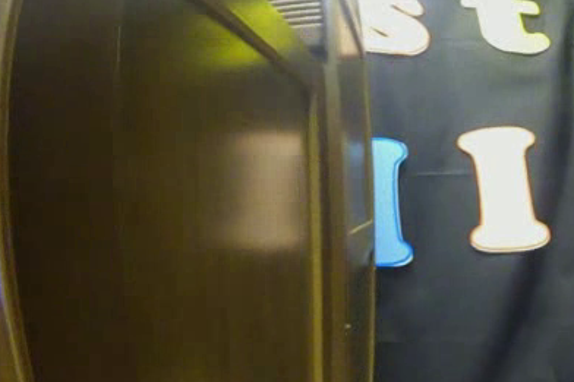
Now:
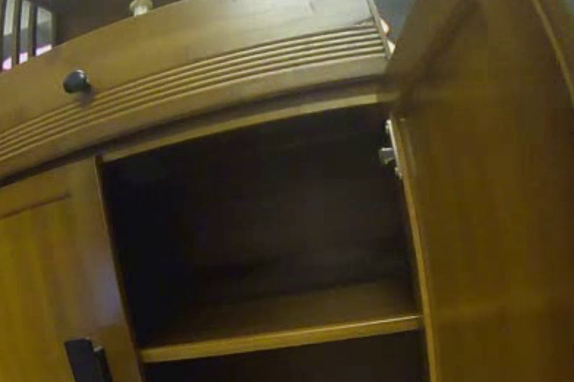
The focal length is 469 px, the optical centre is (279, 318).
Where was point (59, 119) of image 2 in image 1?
hidden
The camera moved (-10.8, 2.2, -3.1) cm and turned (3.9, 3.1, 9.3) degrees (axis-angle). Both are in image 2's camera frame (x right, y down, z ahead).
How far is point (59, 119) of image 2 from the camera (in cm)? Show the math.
In image 1: hidden, so can't triangulate
Estimated depth ≈ 37.7 cm
